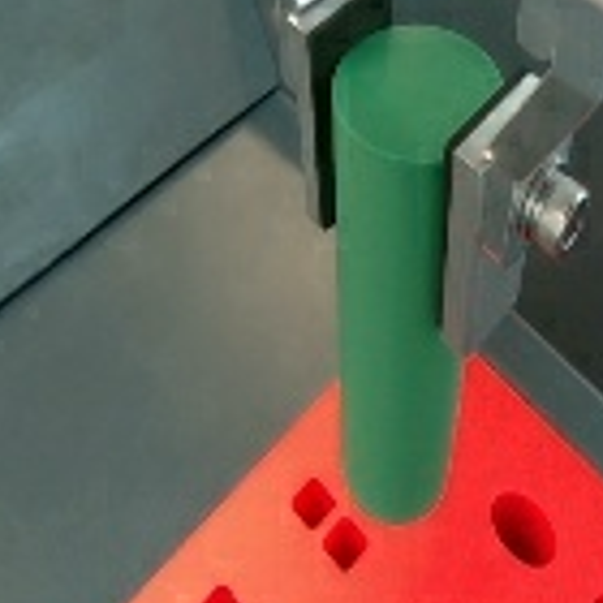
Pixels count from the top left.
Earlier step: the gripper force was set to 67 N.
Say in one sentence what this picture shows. A gripper's two metal jaws hold an upright green cylinder over a red board with round and square holes, with grey surfaces behind.
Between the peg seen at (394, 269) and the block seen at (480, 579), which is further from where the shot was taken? That would be the block.
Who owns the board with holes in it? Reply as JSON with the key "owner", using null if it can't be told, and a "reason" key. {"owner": null, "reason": "A photo can't show who owns the board."}
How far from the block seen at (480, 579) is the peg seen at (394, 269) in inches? Approximately 9 in.
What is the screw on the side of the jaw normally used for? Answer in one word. Fastening
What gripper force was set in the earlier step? 67 N
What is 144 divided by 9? It's 16
